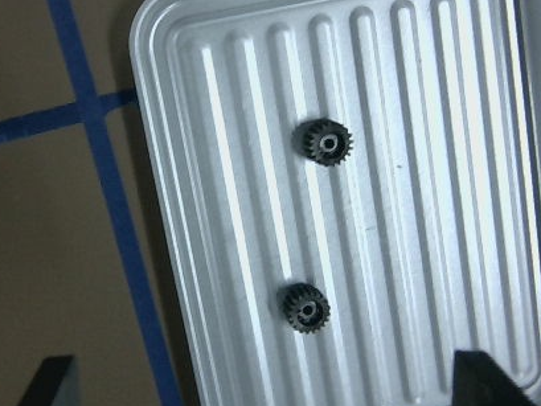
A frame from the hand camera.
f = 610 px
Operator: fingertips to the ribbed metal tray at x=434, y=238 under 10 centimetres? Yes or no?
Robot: No
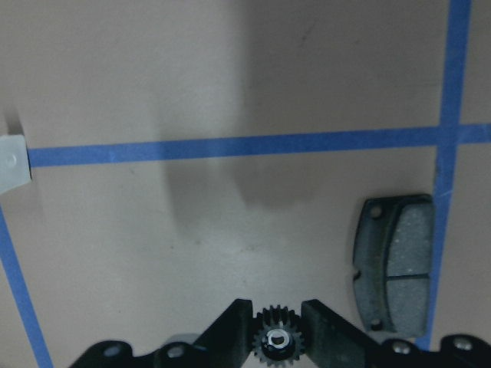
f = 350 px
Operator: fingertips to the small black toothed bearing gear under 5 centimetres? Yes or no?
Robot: Yes
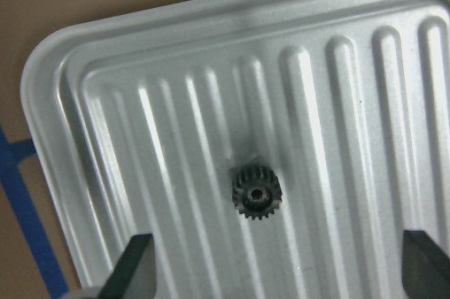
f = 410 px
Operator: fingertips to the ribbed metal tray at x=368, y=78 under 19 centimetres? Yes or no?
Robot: Yes
